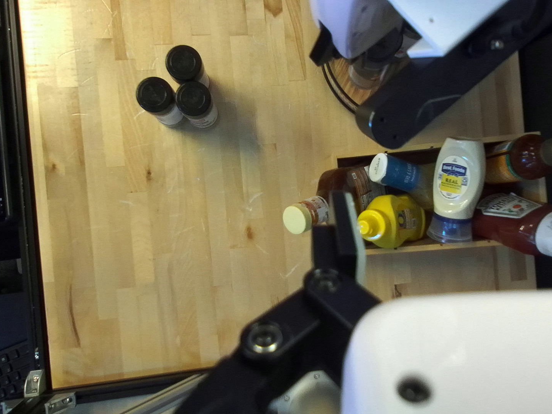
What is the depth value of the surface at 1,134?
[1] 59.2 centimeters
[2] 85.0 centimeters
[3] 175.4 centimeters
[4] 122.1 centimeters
1
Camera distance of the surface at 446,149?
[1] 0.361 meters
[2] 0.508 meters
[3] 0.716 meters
2
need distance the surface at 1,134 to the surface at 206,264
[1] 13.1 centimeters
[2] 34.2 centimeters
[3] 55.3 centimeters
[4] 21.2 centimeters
2
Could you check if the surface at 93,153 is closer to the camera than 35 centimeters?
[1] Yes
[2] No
2
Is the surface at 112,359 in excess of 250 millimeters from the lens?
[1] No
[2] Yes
2
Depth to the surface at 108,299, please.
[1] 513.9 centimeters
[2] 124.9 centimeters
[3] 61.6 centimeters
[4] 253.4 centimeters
3
